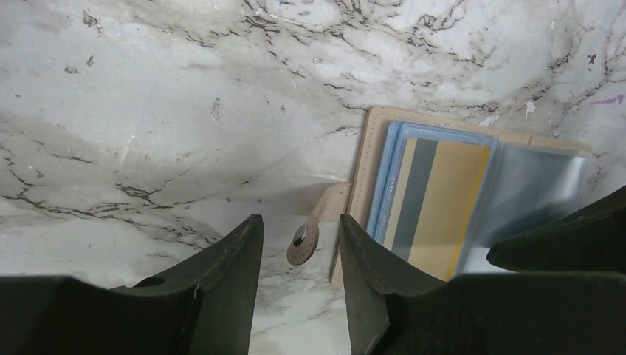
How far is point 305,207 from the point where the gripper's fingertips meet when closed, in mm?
19

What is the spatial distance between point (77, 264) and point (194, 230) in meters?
0.053

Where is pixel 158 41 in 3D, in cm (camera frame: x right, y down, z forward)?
(-6.3, -5.6, 12.7)

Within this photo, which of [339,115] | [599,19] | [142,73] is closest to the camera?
[142,73]

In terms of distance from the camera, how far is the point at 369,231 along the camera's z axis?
0.173m

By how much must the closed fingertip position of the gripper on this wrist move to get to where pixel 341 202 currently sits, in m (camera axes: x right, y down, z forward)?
(0.021, -0.007, 0.022)

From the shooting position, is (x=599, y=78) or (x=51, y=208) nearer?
(x=51, y=208)

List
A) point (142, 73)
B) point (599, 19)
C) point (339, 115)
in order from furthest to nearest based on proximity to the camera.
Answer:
point (599, 19) → point (339, 115) → point (142, 73)

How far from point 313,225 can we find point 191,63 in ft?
0.313

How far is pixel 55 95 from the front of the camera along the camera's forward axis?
4.85 inches

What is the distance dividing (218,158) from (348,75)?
2.84 inches

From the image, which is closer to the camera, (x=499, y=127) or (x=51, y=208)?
(x=51, y=208)

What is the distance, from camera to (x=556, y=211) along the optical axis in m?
0.202

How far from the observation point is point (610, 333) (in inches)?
1.20

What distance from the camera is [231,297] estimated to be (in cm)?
8.8

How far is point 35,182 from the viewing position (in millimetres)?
131

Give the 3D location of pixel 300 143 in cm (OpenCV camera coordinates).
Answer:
(-0.7, -1.8, 15.5)

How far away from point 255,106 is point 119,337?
115 mm

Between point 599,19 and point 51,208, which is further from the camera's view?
point 599,19

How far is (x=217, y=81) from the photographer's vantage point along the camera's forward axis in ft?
0.449

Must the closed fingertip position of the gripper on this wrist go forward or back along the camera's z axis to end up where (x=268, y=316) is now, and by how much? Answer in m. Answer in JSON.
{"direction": "forward", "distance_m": 0.033}

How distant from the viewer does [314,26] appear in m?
0.140

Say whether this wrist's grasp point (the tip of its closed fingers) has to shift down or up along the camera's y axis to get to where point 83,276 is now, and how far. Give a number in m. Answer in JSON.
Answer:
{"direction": "down", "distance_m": 0.026}

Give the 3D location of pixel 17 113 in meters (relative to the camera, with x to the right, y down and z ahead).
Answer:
(-0.115, -0.026, 0.122)

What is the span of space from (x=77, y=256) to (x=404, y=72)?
0.177 m

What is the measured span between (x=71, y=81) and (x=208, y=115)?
0.052m

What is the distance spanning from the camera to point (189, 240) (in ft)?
0.512
